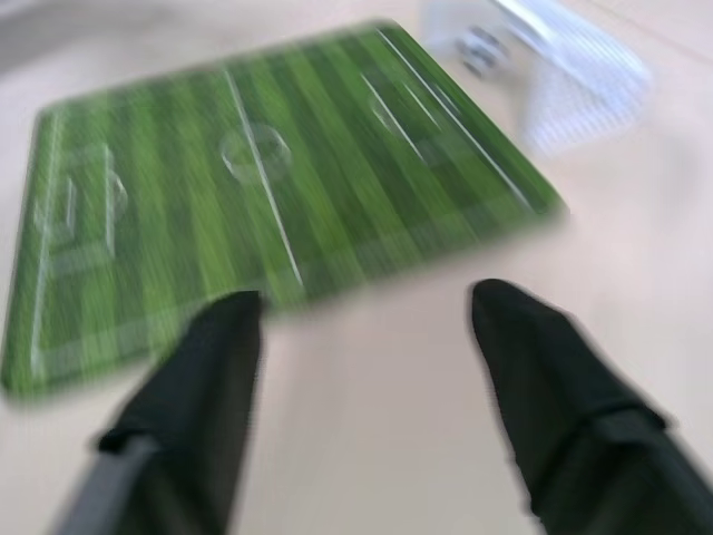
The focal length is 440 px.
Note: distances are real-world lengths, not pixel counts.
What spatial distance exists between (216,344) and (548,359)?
5.3cm

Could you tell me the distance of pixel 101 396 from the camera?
0.505ft

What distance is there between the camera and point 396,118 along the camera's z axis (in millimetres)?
225

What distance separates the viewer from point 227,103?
0.244 metres

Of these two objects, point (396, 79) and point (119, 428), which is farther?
point (396, 79)

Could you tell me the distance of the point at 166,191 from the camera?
0.675 ft

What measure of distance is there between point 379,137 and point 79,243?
14.6cm

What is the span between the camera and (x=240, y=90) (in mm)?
250

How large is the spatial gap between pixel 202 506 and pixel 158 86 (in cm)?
26.1

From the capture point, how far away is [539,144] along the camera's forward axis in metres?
0.210

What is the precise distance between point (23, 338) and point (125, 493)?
0.149 metres

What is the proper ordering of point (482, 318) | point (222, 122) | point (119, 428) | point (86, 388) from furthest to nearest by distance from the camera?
point (222, 122)
point (86, 388)
point (482, 318)
point (119, 428)

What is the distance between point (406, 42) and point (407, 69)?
0.096 feet

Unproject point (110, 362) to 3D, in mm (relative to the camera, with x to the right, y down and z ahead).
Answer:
(-88, 35, 159)

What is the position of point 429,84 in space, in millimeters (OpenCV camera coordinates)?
(43, -100, 239)

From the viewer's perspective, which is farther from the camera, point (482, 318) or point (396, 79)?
point (396, 79)

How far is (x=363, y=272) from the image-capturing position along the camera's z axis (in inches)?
6.94

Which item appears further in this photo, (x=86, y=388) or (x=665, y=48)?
(x=665, y=48)

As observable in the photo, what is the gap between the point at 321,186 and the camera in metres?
0.202

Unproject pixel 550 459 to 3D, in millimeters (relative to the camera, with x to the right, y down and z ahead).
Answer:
(31, 30, 68)

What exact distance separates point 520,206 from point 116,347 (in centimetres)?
17.3

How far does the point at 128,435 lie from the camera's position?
2.45 inches

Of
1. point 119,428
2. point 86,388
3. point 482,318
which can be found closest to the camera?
point 119,428
